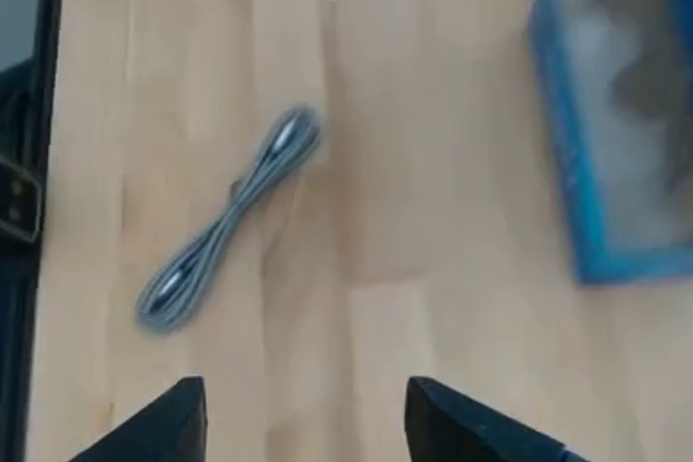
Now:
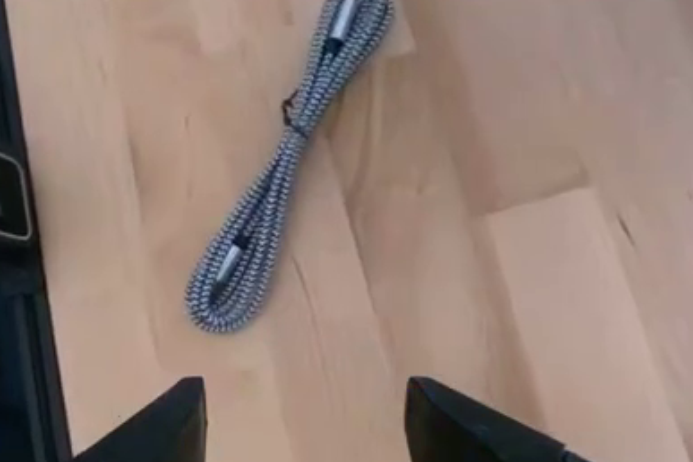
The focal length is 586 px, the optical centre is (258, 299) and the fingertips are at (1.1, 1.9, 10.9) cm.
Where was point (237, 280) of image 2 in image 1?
[175, 297]
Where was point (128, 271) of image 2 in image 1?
[100, 276]
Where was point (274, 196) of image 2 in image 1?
[212, 244]
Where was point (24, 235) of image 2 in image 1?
[31, 234]
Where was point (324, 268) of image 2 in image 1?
[236, 301]
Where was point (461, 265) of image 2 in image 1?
[327, 319]
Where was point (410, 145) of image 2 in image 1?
[313, 229]
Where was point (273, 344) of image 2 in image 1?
[189, 349]
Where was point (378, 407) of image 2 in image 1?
[256, 408]
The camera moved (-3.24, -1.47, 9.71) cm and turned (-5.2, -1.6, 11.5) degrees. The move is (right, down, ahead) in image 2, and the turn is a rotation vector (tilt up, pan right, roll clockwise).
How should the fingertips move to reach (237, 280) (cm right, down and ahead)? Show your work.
In image 1: (175, 297)
Lens distortion: small
With the camera's turn undone = (175, 297) rotated by (5.2, 1.6, -11.5) degrees = (187, 259)
Disparity in x = 187 - 237 = -50 px
Pixels from centre = 187 - 258 = -71 px
Depth = (focal length * move right - pixels from centre * move ahead) / disparity = (586 * (-3.24) - (-71) * 9.71) / (-50) = (-1898.64 - (-689.41)) / (-50) = -1209.23 / (-50) = 24.2 cm
Right of the camera = (x - centre x) * depth / focal length = (237 - 258) * 24.2 / 586 = -0.9 cm
Down from the camera = (y - centre y) * depth / focal length = (280 - 299) * 24.2 / 586 = -0.8 cm
From the fingertips = (right, down, depth) - fingertips = (-0.9, -0.8, 24.2) - (1.1, 1.9, 10.9) = (-2.0, -2.7, 13.3) cm
Would the fingertips close on that exact spot? no
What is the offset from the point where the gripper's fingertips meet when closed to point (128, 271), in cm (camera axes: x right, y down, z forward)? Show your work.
In image 1: (100, 276)
Lens distortion: small
With the camera's turn undone = (100, 276) rotated by (5.2, 1.6, -11.5) degrees = (110, 254)
Disparity in x = 110 - 128 = -18 px
Pixels from centre = 110 - 258 = -148 px
Depth = (focal length * move right - pixels from centre * move ahead) / disparity = (586 * (-3.24) - (-148) * 9.71) / (-18) = (-1898.64 - (-1437.08)) / (-18) = -461.56 / (-18) = 25.6 cm
Right of the camera = (x - centre x) * depth / focal length = (128 - 258) * 25.6 / 586 = -5.7 cm
Down from the camera = (y - centre y) * depth / focal length = (271 - 299) * 25.6 / 586 = -1.2 cm
From the fingertips = (right, down, depth) - fingertips = (-5.7, -1.2, 25.6) - (1.1, 1.9, 10.9) = (-6.8, -3.1, 14.7) cm
Would the fingertips close on that exact spot? no
